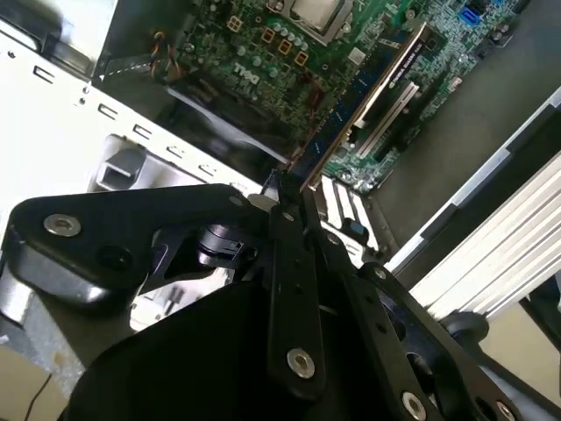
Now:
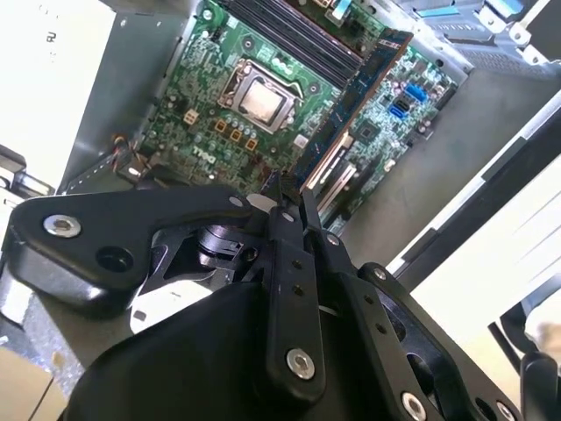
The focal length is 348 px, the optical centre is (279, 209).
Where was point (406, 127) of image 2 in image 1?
[477, 37]
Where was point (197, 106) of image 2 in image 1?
[242, 12]
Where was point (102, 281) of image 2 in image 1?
on the gripper
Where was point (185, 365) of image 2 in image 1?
on the gripper
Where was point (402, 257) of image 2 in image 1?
[506, 149]
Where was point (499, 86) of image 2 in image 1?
out of view
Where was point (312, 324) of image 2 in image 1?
on the gripper
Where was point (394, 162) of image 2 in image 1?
[460, 80]
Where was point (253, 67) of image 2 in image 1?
out of view
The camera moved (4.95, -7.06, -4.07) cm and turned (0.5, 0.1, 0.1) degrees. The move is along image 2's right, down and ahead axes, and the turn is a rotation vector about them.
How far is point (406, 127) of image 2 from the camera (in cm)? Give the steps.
Same point in image 1: (477, 37)
Lens distortion: small
Corrected for the turn = (477, 37) rotated by (-0.5, -0.1, -0.1) degrees = (475, 41)
Disparity in y = 41 - 127 = -86 px
Pixels from centre = 41 - 209 = -168 px
Depth = (focal length × move down - pixels from centre × move ahead) / disparity = (348 × (-7.06) - (-168) × (-4.07)) / (-86) = (-2456.88 - 683.76) / (-86) = -3140.64 / (-86) = 36.5 cm
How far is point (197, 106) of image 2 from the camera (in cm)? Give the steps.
Same point in image 1: (242, 12)
Lens distortion: small
Corrected for the turn = (242, 12) rotated by (-0.5, -0.1, -0.1) degrees = (241, 16)
Disparity in y = 16 - 106 = -90 px
Pixels from centre = 16 - 209 = -193 px
Depth = (focal length × move down - pixels from centre × move ahead) / disparity = (348 × (-7.06) - (-193) × (-4.07)) / (-90) = (-2456.88 - 785.51) / (-90) = -3242.39 / (-90) = 36.0 cm
